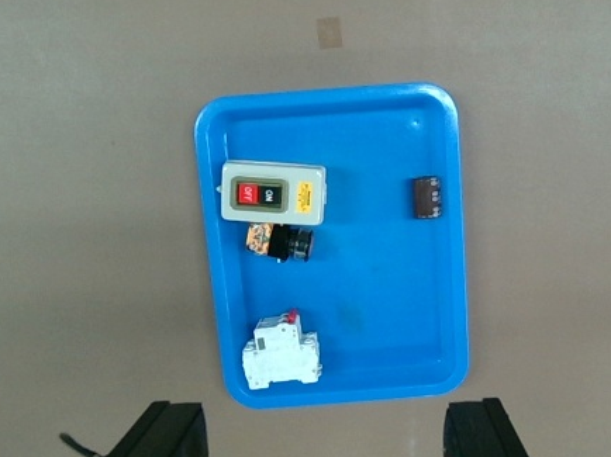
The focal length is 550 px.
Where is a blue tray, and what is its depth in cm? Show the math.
Position in the image: (379, 288)
Edges: (323, 91), (347, 400)
Size in pixels = √((347 − 323)² + (400 − 91)²) = 310 px
Real size ≈ 32.8 cm
Depth = focal length × real size ÷ size in pixels = 550 × 32.8 ÷ 310 = 58.2 cm
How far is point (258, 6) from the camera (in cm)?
54.9
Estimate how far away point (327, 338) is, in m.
0.609
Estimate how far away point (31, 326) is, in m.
0.602
